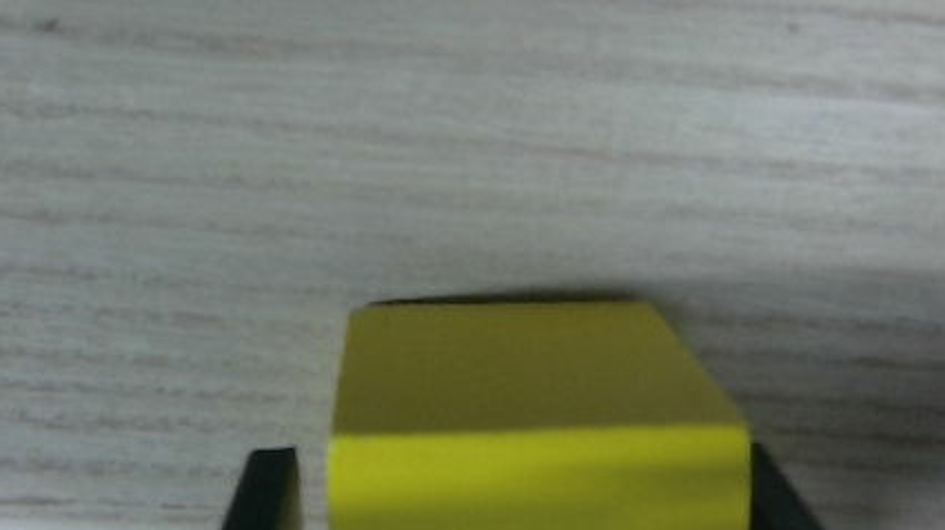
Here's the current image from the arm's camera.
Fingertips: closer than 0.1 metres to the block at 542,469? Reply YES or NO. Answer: YES
